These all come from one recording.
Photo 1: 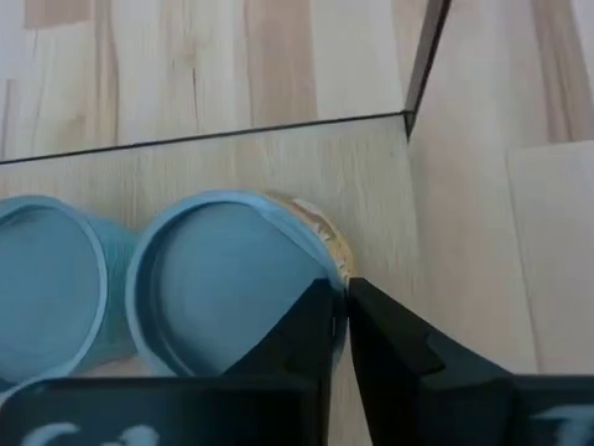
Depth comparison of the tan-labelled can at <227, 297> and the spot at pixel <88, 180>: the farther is the spot at pixel <88, 180>.
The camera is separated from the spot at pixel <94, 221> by 13.2 centimeters.
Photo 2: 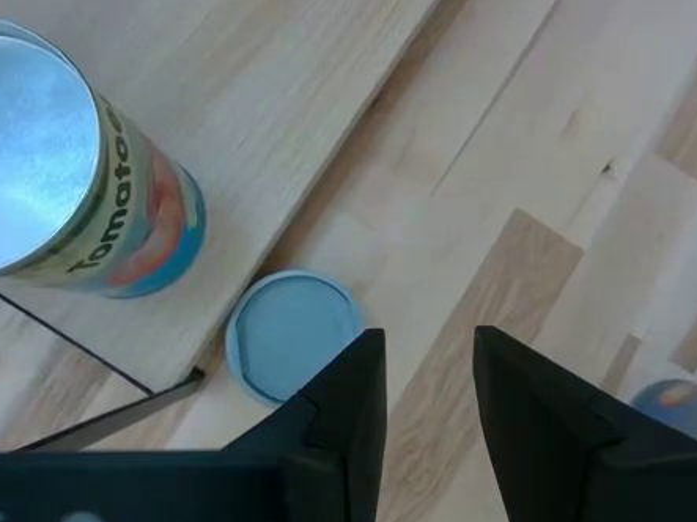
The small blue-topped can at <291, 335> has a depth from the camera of 24.8 centimeters.
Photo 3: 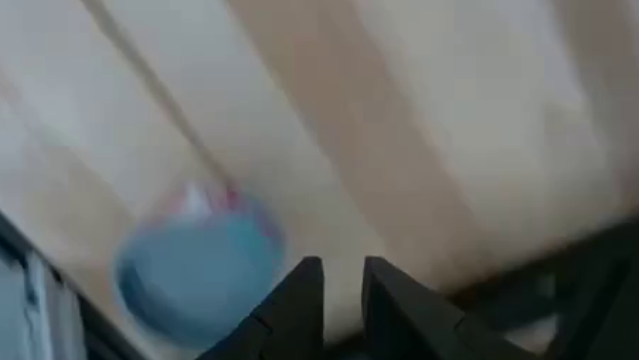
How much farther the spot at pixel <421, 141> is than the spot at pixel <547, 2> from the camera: 2.6 centimeters.
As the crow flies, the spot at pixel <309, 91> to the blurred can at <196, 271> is 10.8 centimeters.
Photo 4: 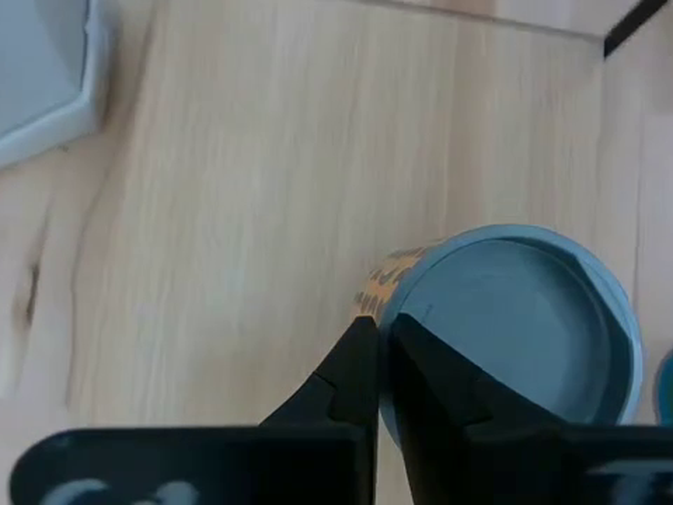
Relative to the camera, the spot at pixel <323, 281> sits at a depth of 18.3 centimeters.
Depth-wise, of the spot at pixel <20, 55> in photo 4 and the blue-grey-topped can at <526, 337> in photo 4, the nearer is the blue-grey-topped can at <526, 337> in photo 4.
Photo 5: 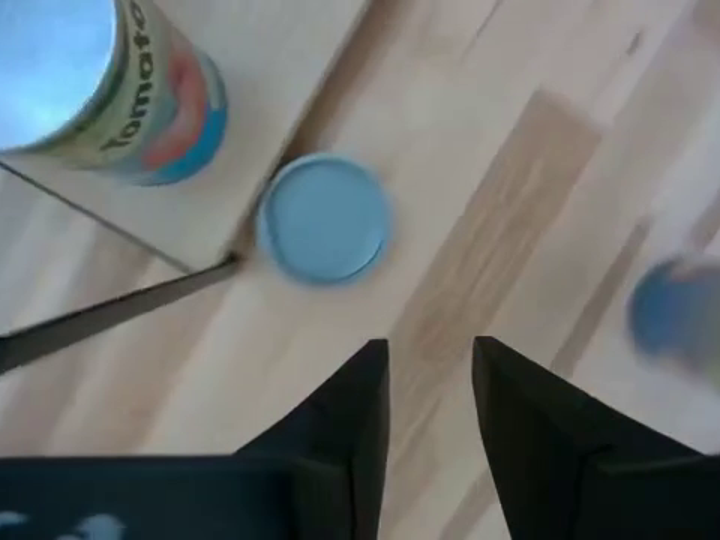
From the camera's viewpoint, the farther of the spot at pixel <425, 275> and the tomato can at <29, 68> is the spot at pixel <425, 275>.
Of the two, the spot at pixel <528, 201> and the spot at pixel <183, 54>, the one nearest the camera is the spot at pixel <183, 54>.
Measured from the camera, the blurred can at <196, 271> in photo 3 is 22.5 centimeters away.
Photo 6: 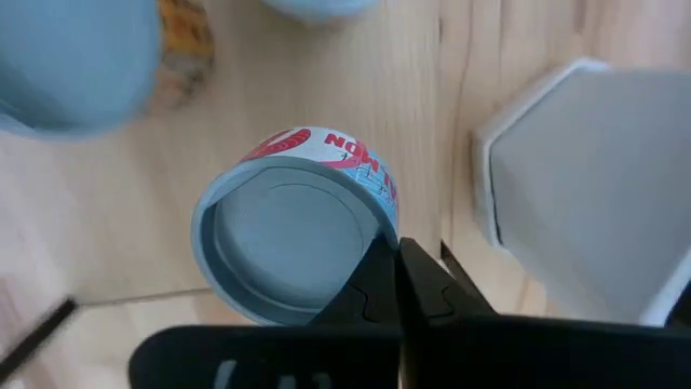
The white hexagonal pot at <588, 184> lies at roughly 13.0 centimeters from the camera.
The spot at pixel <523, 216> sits 16.1 centimeters from the camera.
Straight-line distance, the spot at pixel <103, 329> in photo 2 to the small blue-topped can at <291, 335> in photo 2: 8.2 centimeters.
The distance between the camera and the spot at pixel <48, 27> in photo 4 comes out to 18.0 centimeters.
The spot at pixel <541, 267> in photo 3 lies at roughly 20.5 centimeters from the camera.
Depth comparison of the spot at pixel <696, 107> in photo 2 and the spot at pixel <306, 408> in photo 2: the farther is the spot at pixel <696, 107> in photo 2.
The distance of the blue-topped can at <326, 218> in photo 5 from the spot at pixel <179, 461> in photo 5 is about 21.2 centimeters.
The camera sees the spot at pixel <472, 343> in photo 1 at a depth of 17.6 centimeters.
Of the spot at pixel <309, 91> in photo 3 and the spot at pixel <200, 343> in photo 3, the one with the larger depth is the spot at pixel <200, 343> in photo 3.
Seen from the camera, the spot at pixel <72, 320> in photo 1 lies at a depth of 12.8 centimeters.
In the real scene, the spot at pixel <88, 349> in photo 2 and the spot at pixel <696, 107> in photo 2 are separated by 35.3 centimeters, point to point.
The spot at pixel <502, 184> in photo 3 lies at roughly 19.2 centimeters from the camera.
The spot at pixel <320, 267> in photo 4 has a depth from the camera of 18.3 centimeters.
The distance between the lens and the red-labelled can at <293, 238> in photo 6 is 11.4 centimeters.
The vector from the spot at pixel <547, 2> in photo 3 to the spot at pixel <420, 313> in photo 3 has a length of 13.3 centimeters.
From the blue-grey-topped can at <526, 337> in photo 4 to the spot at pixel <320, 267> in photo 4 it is 8.7 centimeters.
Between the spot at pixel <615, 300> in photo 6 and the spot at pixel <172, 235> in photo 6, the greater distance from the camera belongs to the spot at pixel <172, 235> in photo 6.
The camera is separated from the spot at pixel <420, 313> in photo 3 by 7.4 centimeters.
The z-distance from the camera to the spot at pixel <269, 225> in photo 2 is 23.3 centimeters.
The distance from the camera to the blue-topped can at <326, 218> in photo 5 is 24.5 centimeters.
